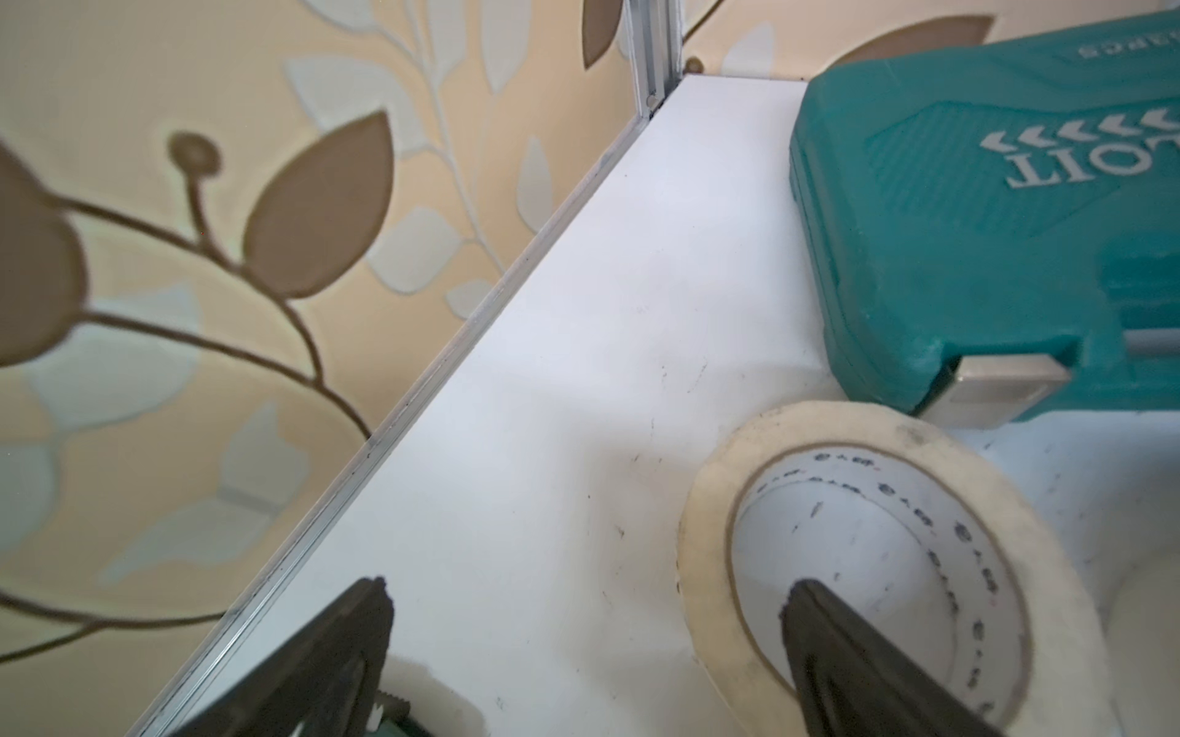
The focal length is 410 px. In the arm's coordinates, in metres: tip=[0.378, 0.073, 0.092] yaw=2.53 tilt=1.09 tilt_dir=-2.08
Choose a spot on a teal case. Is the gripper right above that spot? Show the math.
Teal case: at (985, 170)
Going straight down, the gripper lands at: (630, 631)
Gap right in the picture ≈ 0.166 m
Gap up in the picture ≈ 0.148 m
Picture right, in the arm's axes = (cos(yaw), sin(yaw)) = (cos(2.53), sin(2.53)) = (-0.819, 0.574)
Picture up, in the arm's axes = (-sin(yaw), cos(yaw)) = (-0.574, -0.819)
Move = gap right × picture right + gap up × picture up = 0.166 × (-0.819, 0.574) + 0.148 × (-0.574, -0.819) = (-0.221, -0.026) m
Goal = tip + move = (0.378, 0.073) + (-0.221, -0.026) = (0.157, 0.047) m
Distance to move = √((-0.221)² + (-0.026)²) = 0.223 m
Lined up (within 0.02 m)? 0.223 ≥ 0.02, so no
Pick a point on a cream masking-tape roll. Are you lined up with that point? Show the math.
Cream masking-tape roll: at (837, 492)
Going straight down, the gripper lands at: (630, 631)
Gap right in the picture ≈ 0.090 m
Gap up in the picture ≈ 0.045 m
Picture right, in the arm's axes = (cos(yaw), sin(yaw)) = (cos(2.53), sin(2.53)) = (-0.819, 0.574)
Picture up, in the arm's axes = (-sin(yaw), cos(yaw)) = (-0.574, -0.819)
Move = gap right × picture right + gap up × picture up = 0.090 × (-0.819, 0.574) + 0.045 × (-0.574, -0.819) = (-0.100, 0.015) m
Goal = tip + move = (0.378, 0.073) + (-0.100, 0.015) = (0.278, 0.088) m
Distance to move = √((-0.100)² + 0.015²) = 0.101 m
Lined up (within 0.02 m)? 0.101 ≥ 0.02, so no
